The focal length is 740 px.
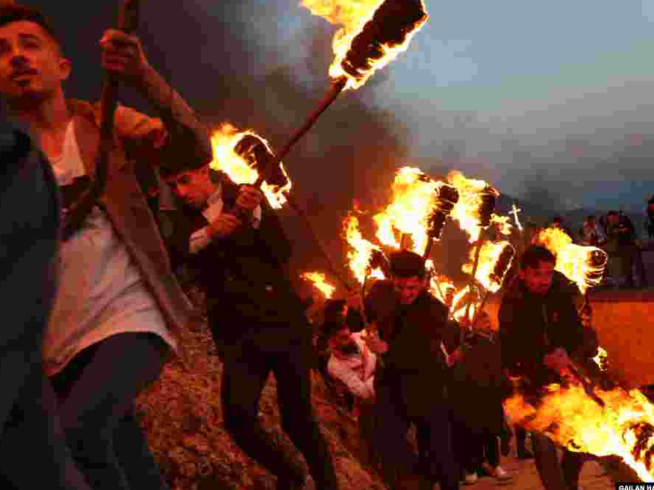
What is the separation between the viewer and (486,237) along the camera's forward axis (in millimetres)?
14362

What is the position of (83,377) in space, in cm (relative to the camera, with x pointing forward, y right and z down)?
(217, -71, 39)

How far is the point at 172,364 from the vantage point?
588 centimetres

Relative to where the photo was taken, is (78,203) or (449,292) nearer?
(78,203)

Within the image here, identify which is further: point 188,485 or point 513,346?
point 513,346

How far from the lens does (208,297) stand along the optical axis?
423 centimetres

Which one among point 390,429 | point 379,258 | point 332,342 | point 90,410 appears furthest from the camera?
point 379,258

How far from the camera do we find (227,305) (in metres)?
4.16

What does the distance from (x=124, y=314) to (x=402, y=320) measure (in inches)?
148

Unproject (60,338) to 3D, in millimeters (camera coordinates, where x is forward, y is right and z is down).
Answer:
(2199, -787, 276)

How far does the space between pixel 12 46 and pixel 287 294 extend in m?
2.21

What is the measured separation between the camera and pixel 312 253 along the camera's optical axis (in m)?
39.8

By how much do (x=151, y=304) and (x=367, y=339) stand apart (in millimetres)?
3405

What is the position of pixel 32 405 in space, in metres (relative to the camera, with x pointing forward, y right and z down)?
(1.58, -0.63, 0.34)

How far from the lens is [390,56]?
3.67 metres

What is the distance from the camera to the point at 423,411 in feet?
17.6

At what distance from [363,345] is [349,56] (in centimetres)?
458

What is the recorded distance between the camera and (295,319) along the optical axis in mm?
4199

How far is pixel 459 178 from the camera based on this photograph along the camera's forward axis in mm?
9324

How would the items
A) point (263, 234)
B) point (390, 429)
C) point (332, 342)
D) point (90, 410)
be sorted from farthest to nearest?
point (332, 342), point (390, 429), point (263, 234), point (90, 410)

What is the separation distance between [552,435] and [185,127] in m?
3.92

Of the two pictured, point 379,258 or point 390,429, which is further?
point 379,258

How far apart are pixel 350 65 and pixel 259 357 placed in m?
1.65
